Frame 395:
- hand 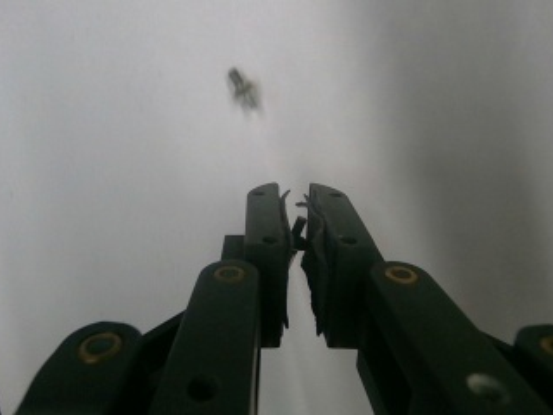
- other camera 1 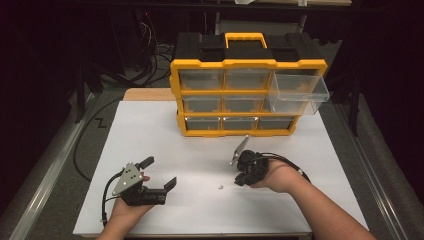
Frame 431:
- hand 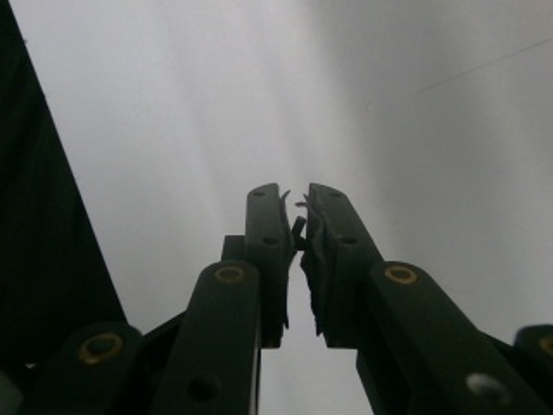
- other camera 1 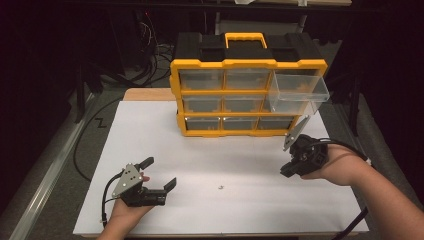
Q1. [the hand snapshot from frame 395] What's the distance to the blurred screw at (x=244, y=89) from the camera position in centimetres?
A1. Looks like 13.8 centimetres.

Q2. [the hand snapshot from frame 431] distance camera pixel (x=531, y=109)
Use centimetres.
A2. Pixel (x=531, y=109) sits about 21.4 centimetres away.

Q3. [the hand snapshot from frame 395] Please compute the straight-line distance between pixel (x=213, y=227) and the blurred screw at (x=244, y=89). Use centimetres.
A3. I get 5.2 centimetres.

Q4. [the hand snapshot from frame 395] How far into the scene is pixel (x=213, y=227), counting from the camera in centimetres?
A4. Its depth is about 13.8 centimetres.

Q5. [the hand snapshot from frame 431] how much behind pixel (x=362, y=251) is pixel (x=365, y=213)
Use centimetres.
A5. About 13.9 centimetres.

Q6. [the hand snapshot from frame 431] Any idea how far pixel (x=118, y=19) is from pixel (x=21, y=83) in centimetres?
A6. Approximately 12.0 centimetres.

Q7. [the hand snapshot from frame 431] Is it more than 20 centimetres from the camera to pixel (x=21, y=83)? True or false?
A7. true

